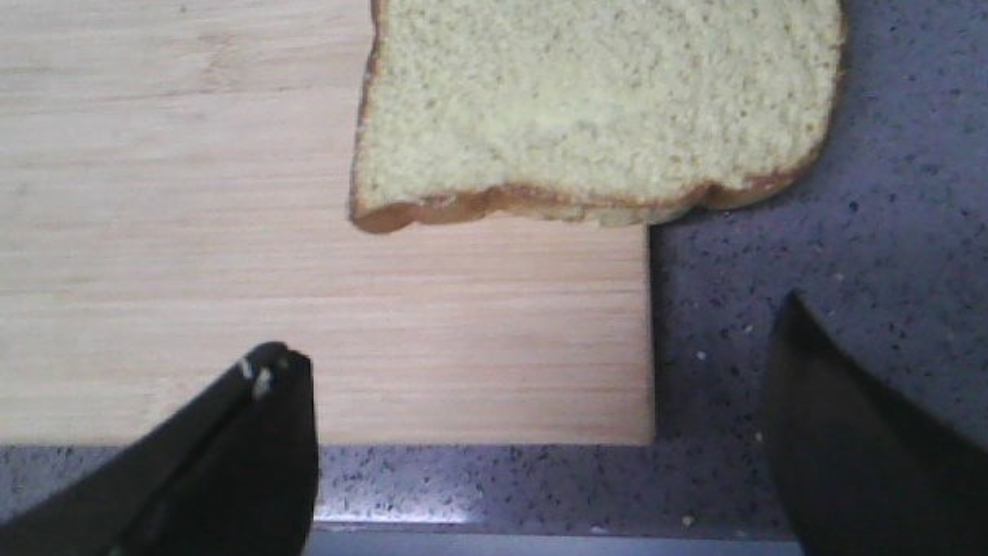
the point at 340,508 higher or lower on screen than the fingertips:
Lower.
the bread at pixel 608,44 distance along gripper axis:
137 millimetres.
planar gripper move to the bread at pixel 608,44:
23 millimetres right / 23 millimetres up.
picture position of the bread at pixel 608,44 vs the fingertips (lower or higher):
Higher.
